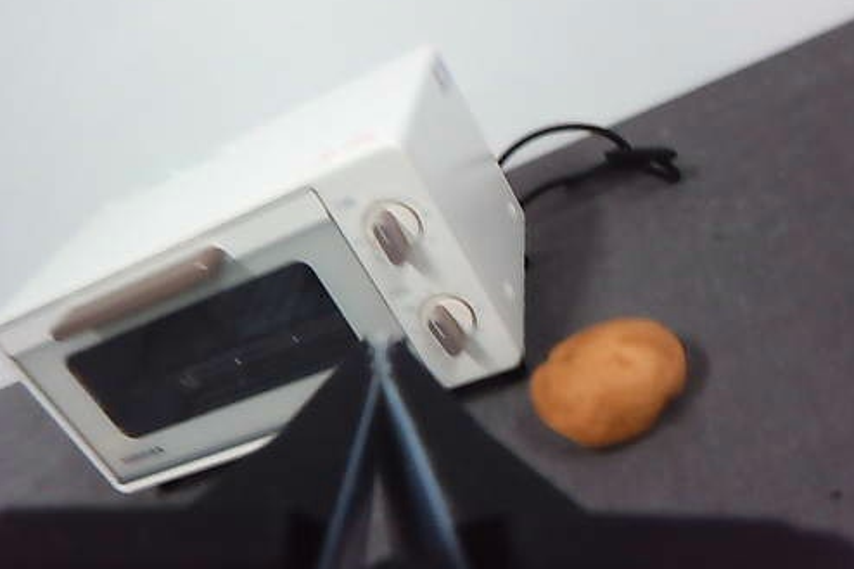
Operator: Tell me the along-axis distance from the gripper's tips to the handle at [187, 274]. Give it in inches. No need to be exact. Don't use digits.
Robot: thirteen inches
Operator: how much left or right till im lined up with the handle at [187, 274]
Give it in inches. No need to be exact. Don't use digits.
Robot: left five inches
